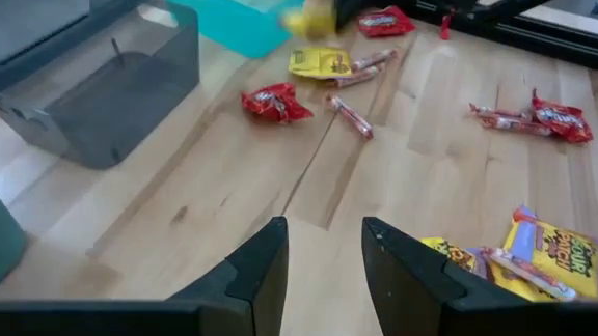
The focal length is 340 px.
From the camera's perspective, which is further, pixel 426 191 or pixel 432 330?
pixel 426 191

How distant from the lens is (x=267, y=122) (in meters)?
0.384

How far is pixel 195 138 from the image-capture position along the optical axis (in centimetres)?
36.1

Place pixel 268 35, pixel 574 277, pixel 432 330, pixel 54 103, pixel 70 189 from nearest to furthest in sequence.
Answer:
pixel 432 330
pixel 574 277
pixel 70 189
pixel 54 103
pixel 268 35

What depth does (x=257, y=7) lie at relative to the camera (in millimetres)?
531

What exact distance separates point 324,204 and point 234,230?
0.088 meters

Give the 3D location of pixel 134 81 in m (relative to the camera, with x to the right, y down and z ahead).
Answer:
(-0.152, -0.080, 0.307)

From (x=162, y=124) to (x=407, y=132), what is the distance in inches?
10.97

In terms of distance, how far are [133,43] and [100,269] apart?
11.97 inches

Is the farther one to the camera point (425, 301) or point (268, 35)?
point (268, 35)

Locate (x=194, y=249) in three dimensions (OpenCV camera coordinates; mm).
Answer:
(-89, 69, 284)

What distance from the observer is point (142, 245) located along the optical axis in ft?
0.928

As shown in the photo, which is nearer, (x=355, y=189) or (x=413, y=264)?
(x=413, y=264)

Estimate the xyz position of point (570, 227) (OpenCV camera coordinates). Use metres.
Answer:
(0.266, 0.059, 0.328)

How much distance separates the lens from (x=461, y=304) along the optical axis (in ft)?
0.184

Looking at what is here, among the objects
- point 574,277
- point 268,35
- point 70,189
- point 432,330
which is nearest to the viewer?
point 432,330

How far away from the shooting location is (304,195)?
12.89 inches

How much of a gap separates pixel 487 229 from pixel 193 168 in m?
0.292

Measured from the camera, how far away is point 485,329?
0.048m

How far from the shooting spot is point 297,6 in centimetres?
46.1

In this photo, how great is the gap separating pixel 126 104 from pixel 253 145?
0.421 feet

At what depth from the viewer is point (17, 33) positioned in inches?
74.30

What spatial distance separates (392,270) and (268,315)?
0.102 feet
